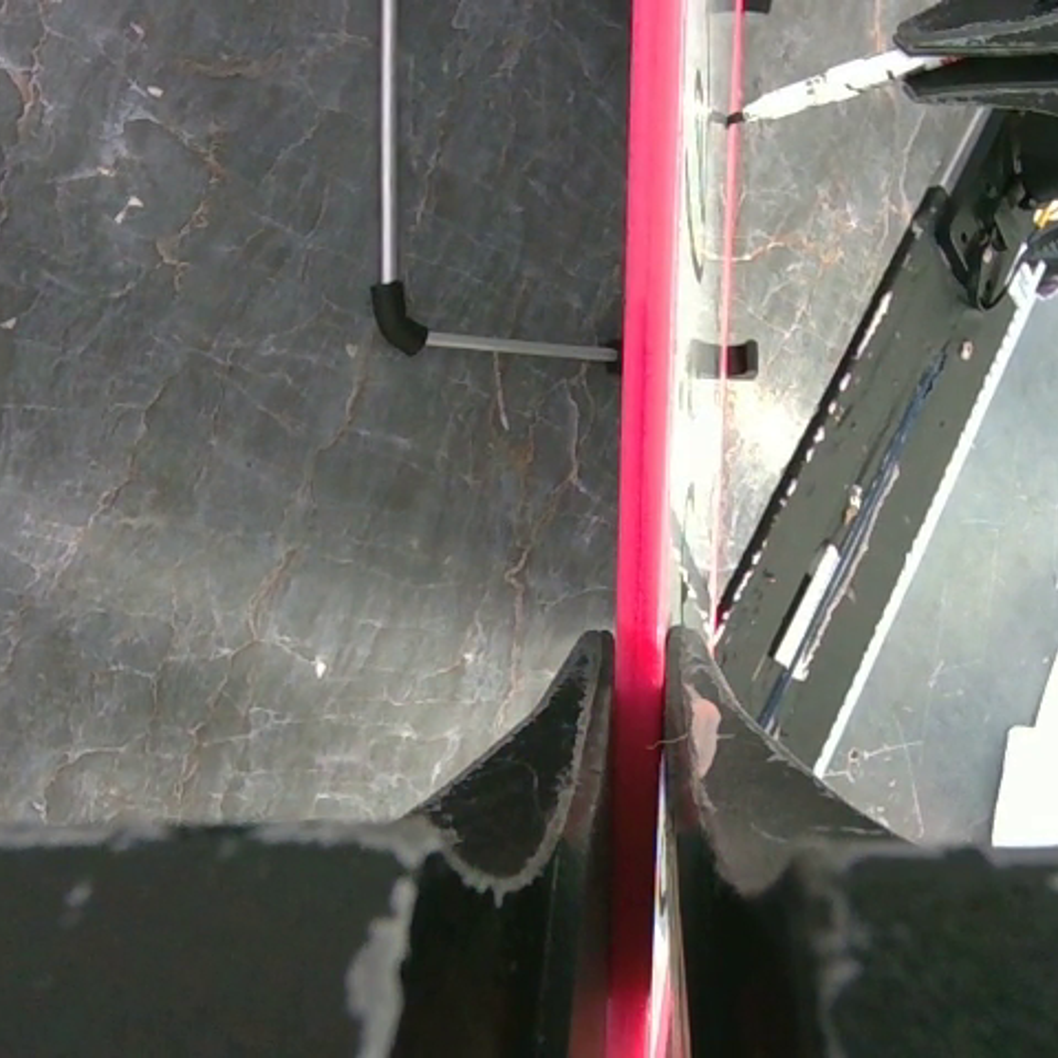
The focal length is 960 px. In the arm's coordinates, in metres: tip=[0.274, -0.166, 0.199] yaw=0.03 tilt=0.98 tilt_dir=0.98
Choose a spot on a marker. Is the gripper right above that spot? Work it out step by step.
Marker: at (884, 67)
Where the gripper would land: (237, 532)
Gap right in the image ≈ 0.164 m
Gap up in the image ≈ 0.140 m
Image right, in the arm's axes = (cos(yaw), sin(yaw)) = (cos(0.03), sin(0.03)) = (1.000, 0.030)
Image up, in the arm's axes = (-sin(yaw), cos(yaw)) = (-0.030, 1.000)
Move = gap right * image right + gap up * image up = 0.164 * (1.000, 0.030) + 0.140 * (-0.030, 1.000) = (0.160, 0.145) m
Target = tip + move = (0.274, -0.166) + (0.160, 0.145) = (0.434, -0.021) m
Length of the move = sqrt(0.160^2 + 0.145^2) = 0.216 m
Lined up (within 0.02 m)? 0.216 >= 0.02, so no
